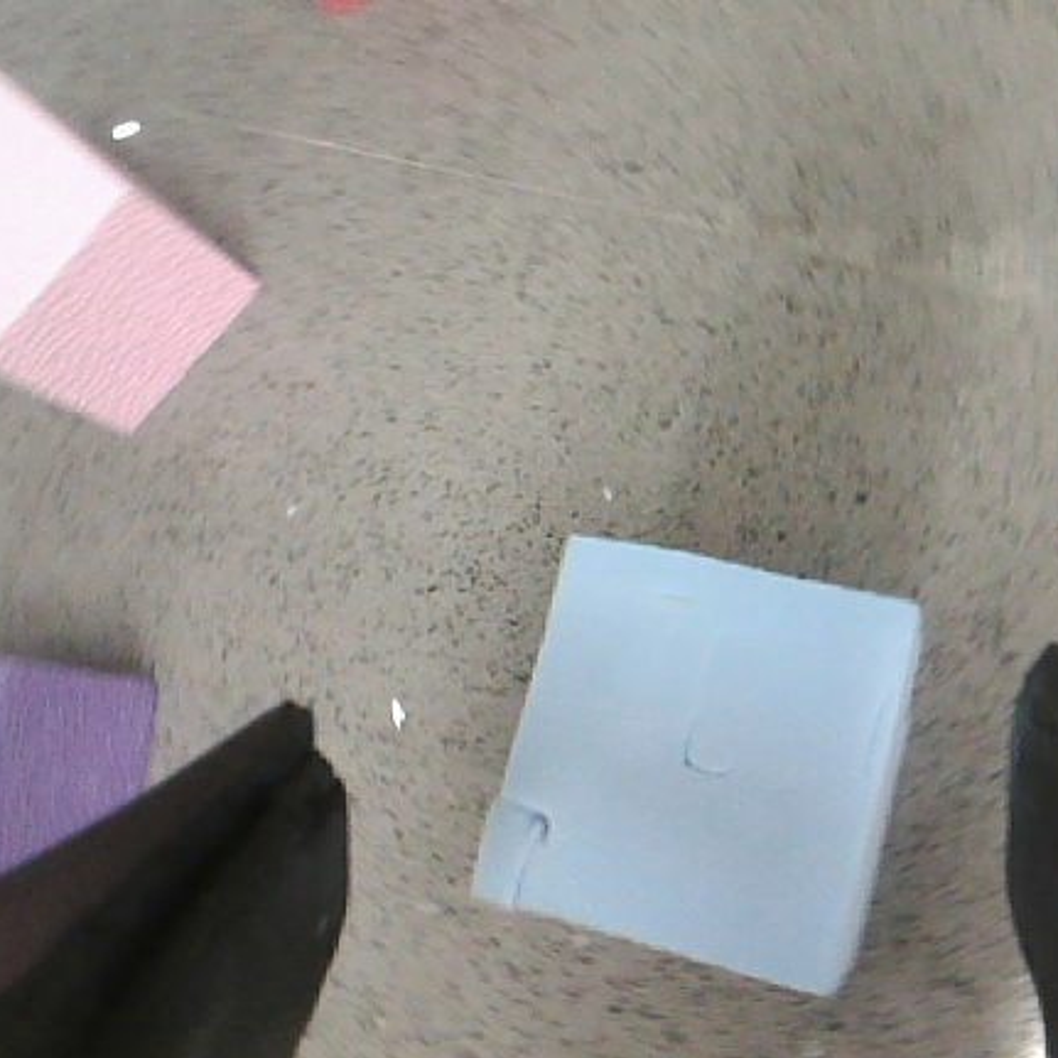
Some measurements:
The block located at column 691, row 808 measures 2 in across.
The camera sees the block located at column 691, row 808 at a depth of 7 in.
